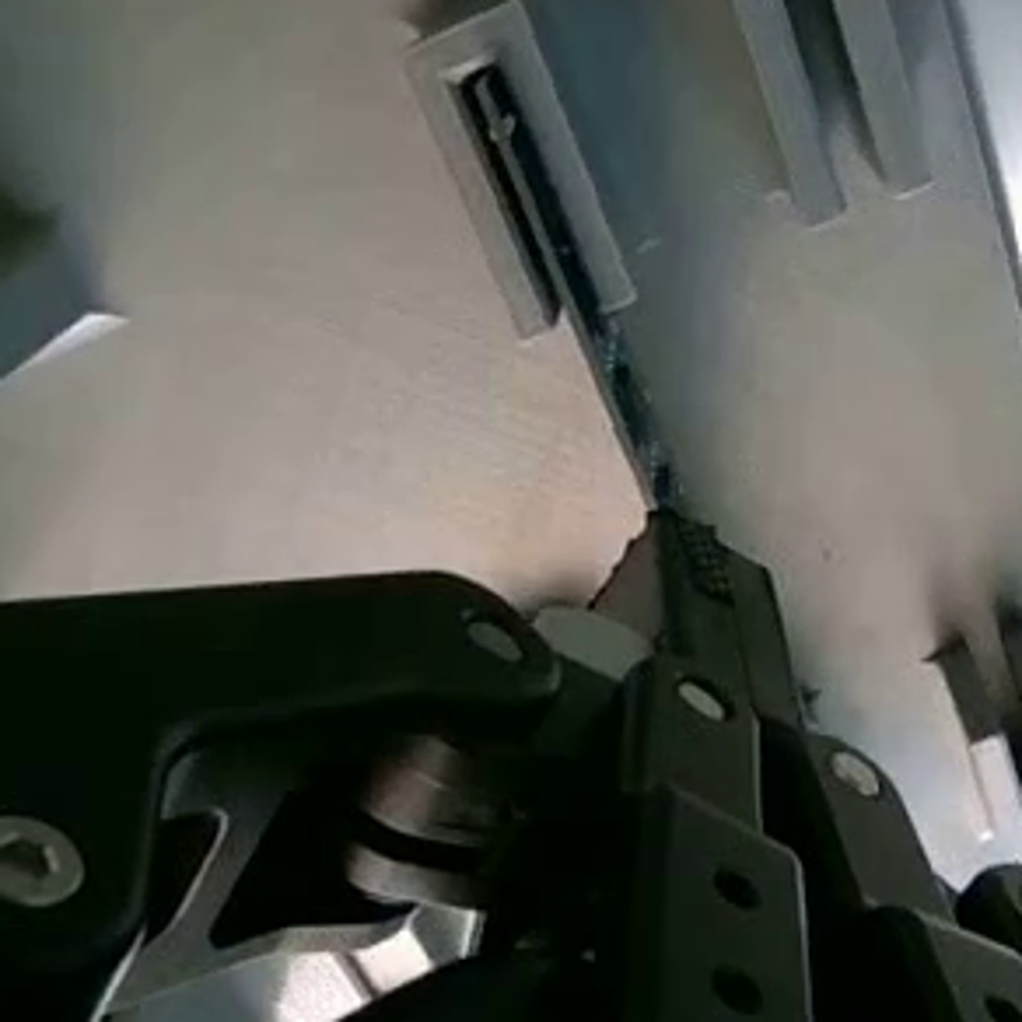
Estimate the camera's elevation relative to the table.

186 mm

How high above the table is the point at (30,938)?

132 mm

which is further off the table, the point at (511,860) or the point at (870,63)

the point at (511,860)

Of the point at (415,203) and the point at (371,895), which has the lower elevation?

the point at (415,203)

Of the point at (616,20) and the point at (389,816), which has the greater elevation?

the point at (389,816)

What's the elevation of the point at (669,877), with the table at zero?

113 mm

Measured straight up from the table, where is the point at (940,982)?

114 mm

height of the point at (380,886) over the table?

99 mm

